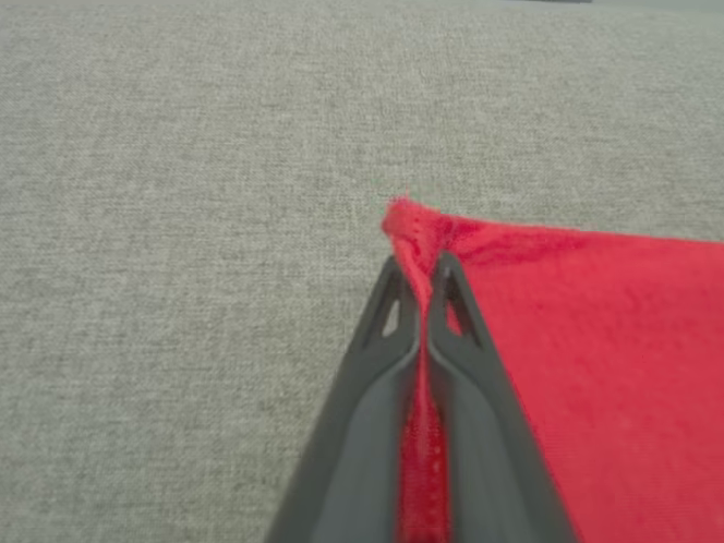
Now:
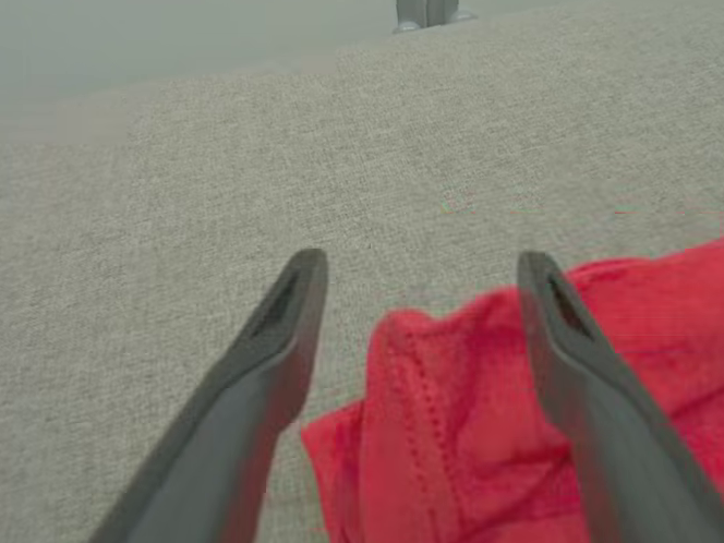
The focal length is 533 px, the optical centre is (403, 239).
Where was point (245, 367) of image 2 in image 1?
on the gripper
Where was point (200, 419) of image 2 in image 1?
on the gripper
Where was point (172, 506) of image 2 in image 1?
on the gripper
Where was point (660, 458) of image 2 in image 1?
on the gripper
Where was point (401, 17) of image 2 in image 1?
out of view
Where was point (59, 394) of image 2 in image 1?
out of view
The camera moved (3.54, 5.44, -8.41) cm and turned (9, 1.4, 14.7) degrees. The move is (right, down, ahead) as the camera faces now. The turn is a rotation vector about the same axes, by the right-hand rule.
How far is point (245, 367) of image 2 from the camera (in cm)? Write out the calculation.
Match in image 1: it moves with the camera, so can't triangulate
Depth ≈ 7.8 cm
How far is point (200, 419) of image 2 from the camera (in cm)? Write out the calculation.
Match in image 1: it moves with the camera, so can't triangulate
Depth ≈ 7.0 cm
